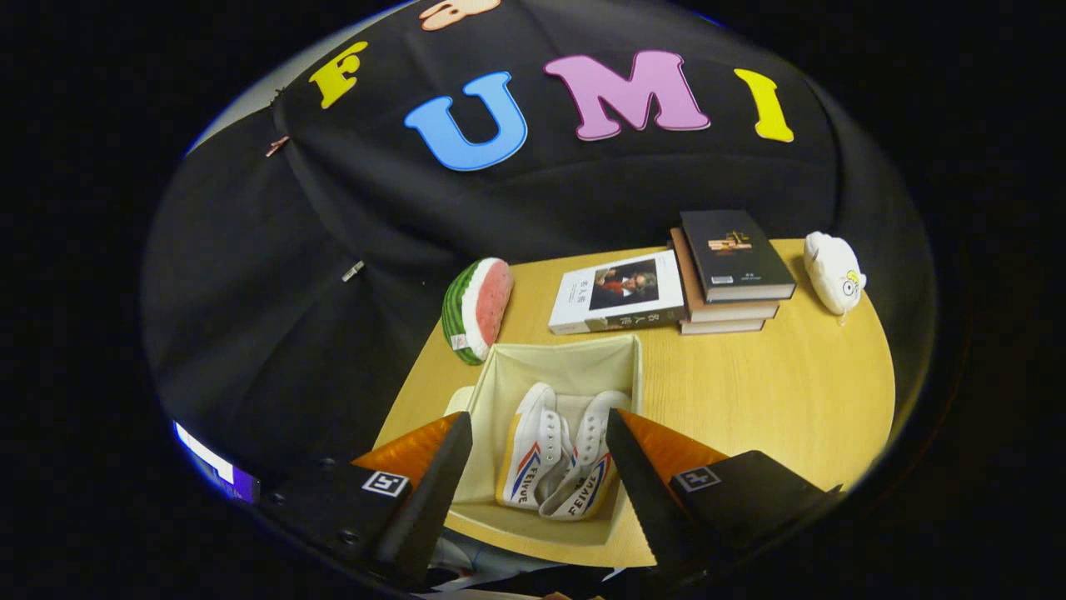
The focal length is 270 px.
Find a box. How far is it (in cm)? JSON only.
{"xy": [586, 367], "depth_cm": 35.4}
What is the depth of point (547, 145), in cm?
59.3
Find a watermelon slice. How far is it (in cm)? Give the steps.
Pixel: (479, 290)
Endpoints: (444, 299), (502, 317)
Span in the image = √((502 − 444)² + (317 − 299)²) = 61 px
Physical span ≈ 14.6 cm
Distance from the camera = focal length × physical span / span in the image = 270 × 14.6 / 61 = 64.6 cm
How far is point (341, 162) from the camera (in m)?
0.63
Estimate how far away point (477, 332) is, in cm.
58.0
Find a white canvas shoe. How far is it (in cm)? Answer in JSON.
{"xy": [538, 451], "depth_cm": 30.1}
